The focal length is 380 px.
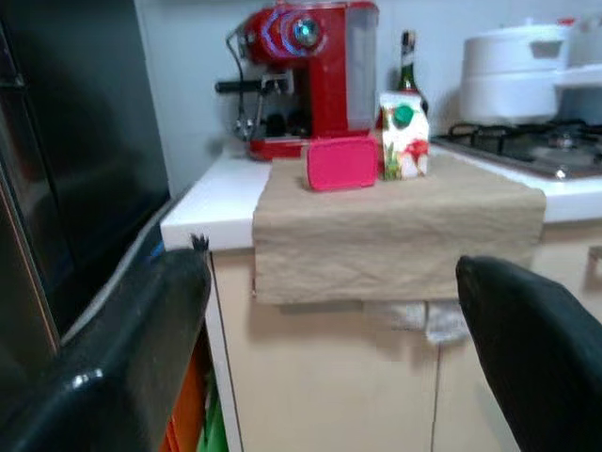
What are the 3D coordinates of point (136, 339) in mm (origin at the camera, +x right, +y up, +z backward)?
(-28, -19, -63)

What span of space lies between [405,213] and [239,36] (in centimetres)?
53.2

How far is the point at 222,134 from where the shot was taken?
2.930ft

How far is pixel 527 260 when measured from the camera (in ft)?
1.498

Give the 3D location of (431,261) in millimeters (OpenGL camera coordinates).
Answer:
(147, -42, -444)

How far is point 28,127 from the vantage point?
43.1 cm

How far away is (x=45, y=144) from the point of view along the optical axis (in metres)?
0.459

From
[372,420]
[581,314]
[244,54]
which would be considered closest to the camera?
[581,314]

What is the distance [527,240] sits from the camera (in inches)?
17.66

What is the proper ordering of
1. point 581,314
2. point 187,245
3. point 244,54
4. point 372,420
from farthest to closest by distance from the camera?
point 244,54, point 372,420, point 187,245, point 581,314

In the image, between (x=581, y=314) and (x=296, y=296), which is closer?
(x=581, y=314)

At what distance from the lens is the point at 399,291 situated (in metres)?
0.453

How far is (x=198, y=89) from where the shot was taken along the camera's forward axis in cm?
86.0

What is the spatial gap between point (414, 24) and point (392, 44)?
62 mm

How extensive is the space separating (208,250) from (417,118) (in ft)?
1.064

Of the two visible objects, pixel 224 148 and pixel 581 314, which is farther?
pixel 224 148

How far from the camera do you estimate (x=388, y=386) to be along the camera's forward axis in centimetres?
54.9

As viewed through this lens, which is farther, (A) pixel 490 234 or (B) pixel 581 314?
(A) pixel 490 234

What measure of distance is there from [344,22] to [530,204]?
0.457m

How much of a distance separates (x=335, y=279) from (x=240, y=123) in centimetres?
49.8

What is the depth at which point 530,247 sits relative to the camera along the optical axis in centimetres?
45.2

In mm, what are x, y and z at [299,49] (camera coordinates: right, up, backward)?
(-8, 315, -689)

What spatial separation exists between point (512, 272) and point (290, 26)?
2.258ft
